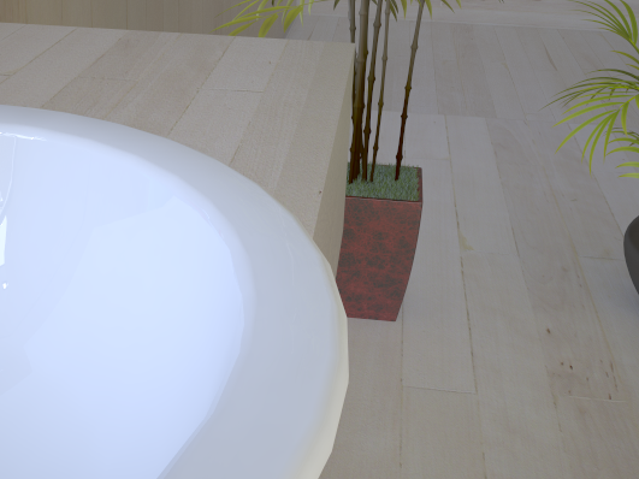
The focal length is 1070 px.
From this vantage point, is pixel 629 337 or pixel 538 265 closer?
pixel 629 337

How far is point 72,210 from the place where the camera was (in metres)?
0.61

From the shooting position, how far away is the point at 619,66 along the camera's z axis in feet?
17.5

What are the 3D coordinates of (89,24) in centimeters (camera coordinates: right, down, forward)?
(-43, -40, 196)

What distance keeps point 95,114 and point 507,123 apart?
9.32 ft

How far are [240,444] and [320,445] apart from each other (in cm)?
3

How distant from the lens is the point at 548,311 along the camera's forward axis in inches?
87.1

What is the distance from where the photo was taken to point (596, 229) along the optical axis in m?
2.63

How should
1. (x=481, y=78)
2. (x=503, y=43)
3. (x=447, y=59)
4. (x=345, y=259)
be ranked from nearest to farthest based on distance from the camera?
1. (x=345, y=259)
2. (x=481, y=78)
3. (x=447, y=59)
4. (x=503, y=43)

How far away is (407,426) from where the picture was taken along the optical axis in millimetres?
1788

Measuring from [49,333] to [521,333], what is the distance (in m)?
1.62

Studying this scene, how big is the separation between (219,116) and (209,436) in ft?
1.28

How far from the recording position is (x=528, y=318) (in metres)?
2.18

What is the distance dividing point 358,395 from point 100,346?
1.33 meters

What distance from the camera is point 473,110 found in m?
4.50

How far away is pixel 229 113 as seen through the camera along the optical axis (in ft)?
2.33

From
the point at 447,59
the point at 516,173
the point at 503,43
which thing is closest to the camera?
the point at 516,173

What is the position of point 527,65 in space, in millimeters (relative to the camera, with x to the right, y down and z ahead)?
(1014, -852, 5262)

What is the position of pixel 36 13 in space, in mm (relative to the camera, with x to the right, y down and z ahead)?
(-450, -359, 1655)

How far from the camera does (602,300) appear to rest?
2273mm

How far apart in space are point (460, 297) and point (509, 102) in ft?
8.32

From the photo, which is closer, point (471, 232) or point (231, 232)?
point (231, 232)

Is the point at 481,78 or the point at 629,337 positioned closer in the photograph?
the point at 629,337
